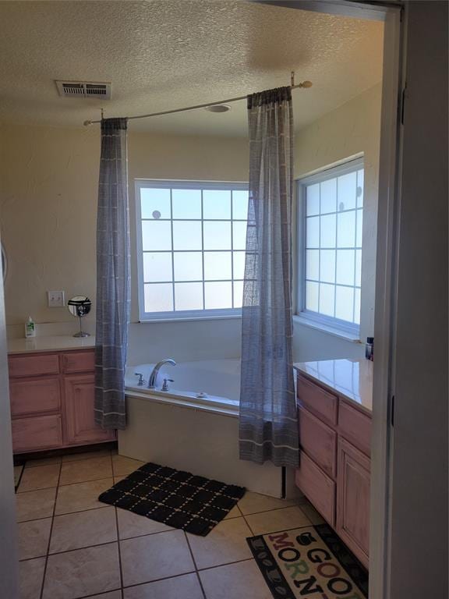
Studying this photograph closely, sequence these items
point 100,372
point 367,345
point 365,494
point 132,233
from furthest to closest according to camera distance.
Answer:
point 132,233 > point 100,372 > point 367,345 > point 365,494

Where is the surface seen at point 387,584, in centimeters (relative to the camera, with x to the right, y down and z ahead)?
(43, 76, 110)

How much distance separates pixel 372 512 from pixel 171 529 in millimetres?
1358

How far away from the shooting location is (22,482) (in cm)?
264

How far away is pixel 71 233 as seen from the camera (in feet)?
10.8

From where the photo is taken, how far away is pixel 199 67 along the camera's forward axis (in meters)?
2.15

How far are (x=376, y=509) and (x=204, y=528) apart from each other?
1.30m

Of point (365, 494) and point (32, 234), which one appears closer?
point (365, 494)

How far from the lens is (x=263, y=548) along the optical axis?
201 centimetres

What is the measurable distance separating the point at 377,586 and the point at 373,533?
13 centimetres

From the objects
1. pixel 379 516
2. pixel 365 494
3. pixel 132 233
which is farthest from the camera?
pixel 132 233

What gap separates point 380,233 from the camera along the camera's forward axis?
43.4 inches

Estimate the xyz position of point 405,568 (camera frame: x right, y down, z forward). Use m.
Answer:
(0.45, 0.67, 1.03)

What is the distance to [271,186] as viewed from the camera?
2180mm

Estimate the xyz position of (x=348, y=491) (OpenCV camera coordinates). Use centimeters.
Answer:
(54, 84, 181)

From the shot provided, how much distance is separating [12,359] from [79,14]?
2083 millimetres

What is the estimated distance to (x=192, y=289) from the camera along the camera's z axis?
369cm

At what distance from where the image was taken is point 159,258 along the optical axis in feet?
11.8

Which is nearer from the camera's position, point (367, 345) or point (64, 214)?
point (367, 345)

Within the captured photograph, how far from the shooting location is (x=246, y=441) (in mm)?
2365

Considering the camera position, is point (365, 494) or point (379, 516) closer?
point (379, 516)

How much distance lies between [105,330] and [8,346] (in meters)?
0.70

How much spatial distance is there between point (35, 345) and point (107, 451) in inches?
36.7
